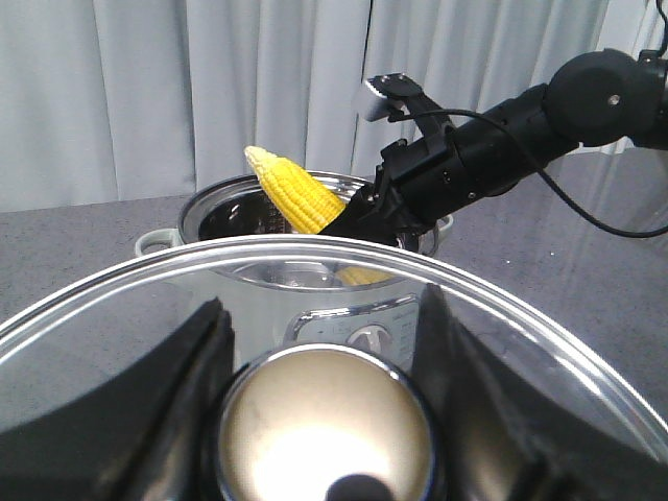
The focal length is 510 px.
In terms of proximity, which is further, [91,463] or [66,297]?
[66,297]

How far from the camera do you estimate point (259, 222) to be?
54.8 centimetres

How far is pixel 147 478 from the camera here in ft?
0.236

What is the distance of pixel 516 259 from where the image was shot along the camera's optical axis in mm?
714

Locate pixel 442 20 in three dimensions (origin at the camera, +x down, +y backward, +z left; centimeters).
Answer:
(-35.1, -87.3, -18.2)

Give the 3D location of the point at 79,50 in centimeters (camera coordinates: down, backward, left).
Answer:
(-22.7, -66.3, 32.8)

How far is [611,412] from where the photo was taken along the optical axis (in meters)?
0.138

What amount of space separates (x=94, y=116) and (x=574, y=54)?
0.913 m

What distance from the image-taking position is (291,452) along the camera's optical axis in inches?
3.20

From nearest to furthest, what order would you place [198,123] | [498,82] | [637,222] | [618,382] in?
1. [618,382]
2. [198,123]
3. [637,222]
4. [498,82]

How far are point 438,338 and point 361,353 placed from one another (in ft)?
0.053

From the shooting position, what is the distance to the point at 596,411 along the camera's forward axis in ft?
0.460

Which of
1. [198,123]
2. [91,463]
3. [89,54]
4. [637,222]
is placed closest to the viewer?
[91,463]

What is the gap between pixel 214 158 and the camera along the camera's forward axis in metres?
0.810

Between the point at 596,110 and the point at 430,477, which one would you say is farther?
the point at 596,110

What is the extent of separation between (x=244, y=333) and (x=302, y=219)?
0.276 m

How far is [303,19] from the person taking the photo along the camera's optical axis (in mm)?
788

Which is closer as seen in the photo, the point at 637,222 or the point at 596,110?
the point at 596,110

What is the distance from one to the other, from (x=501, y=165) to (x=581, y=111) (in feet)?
0.198

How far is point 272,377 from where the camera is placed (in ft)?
0.296

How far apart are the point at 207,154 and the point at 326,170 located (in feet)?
0.720

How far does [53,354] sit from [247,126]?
70.7 cm

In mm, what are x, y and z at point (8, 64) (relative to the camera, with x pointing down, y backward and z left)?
(-204, -644, 407)
